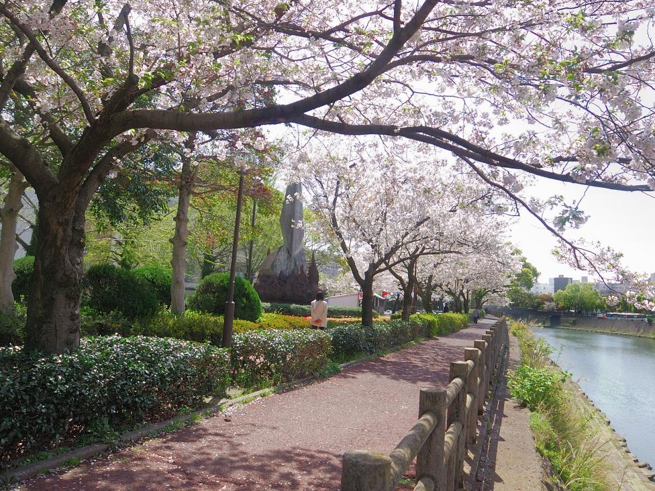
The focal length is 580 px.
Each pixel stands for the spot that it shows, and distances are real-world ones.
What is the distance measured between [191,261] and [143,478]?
105 ft

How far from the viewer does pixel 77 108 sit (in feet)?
28.8

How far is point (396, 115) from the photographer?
8775mm

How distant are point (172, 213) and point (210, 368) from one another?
57.6 feet

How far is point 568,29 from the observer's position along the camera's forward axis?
6.07 m

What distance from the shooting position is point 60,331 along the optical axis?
659 cm

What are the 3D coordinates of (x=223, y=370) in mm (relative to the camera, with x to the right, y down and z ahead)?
(-1524, 1831, 8860)

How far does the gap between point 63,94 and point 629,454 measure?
1319 cm

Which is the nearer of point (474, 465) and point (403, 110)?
point (474, 465)

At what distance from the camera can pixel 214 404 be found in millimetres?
8435

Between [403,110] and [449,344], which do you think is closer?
[403,110]

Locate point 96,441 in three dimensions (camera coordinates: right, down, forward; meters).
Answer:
(-2.31, 1.95, 6.11)

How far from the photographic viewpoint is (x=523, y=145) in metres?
7.48

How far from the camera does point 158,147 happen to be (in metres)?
14.5

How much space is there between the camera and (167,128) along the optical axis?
607cm

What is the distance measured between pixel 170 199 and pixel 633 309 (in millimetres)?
17085

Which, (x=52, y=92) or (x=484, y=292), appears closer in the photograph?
(x=52, y=92)

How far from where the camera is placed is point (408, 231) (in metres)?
18.7

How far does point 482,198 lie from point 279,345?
493 centimetres

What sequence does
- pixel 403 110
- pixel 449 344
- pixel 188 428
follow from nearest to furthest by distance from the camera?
pixel 188 428 → pixel 403 110 → pixel 449 344

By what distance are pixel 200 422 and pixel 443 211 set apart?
1307 cm

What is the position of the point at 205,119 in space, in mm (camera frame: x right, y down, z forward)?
(-1223, -1277, 5856)

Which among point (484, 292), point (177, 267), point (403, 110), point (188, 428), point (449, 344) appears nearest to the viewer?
point (188, 428)
